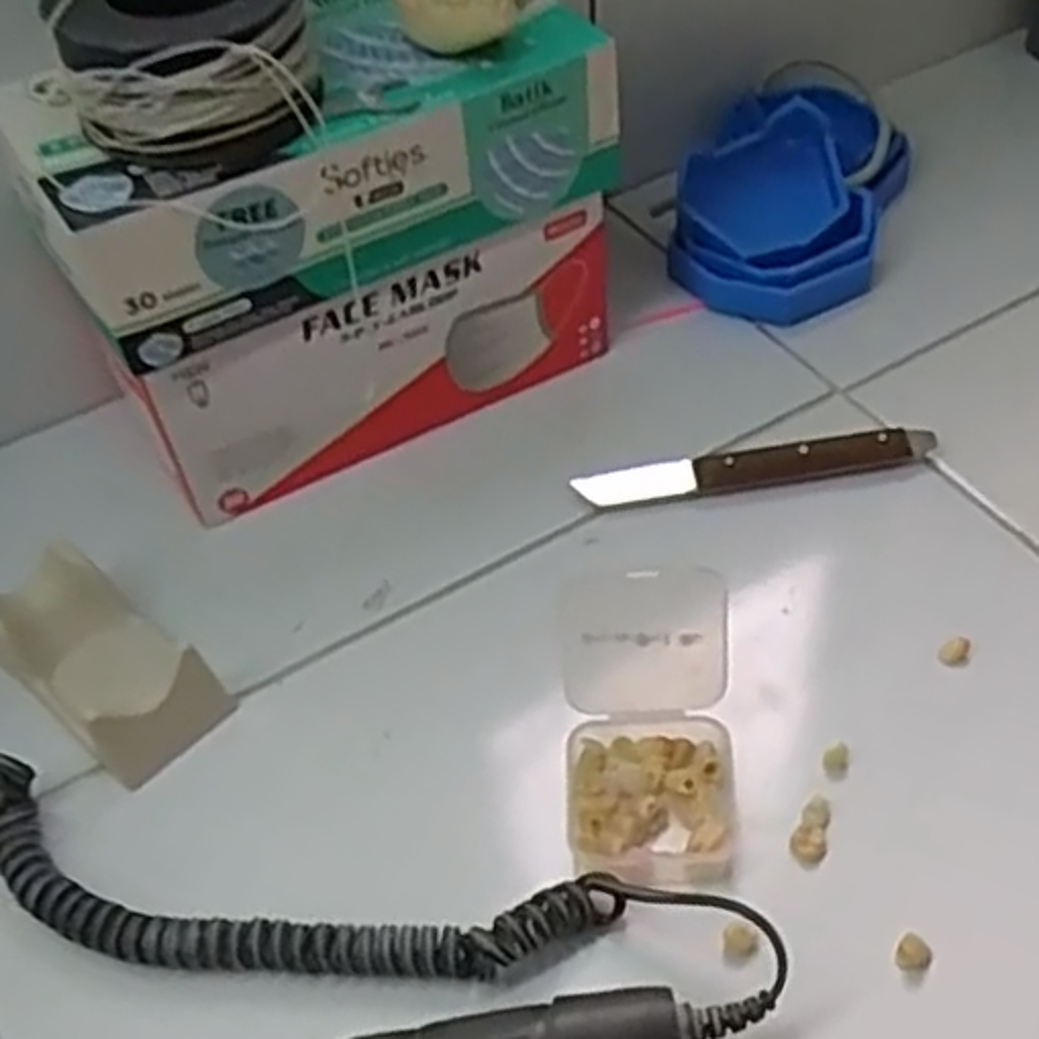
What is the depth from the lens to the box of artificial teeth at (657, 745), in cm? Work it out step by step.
Edge pixels: (641, 570), (654, 884)
Actual size across the view ≈ 10.4 cm
Apparent size = sqrt((654 - 641)^2 + (884 - 570)^2) = 314 px
Focal length ≈ 1230 px
Distance = focal length * actual size / apparent size = 1230 * 10.4 / 314 = 40.7 cm
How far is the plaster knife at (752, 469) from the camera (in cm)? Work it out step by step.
Edge pixels: (577, 497), (936, 443)
Actual size across the view ≈ 15.4 cm
Apparent size = sqrt((936 - 577)^2 + (497 - 443)^2) = 363 px
Distance = focal length * actual size / apparent size = 1230 * 15.4 / 363 = 52.2 cm
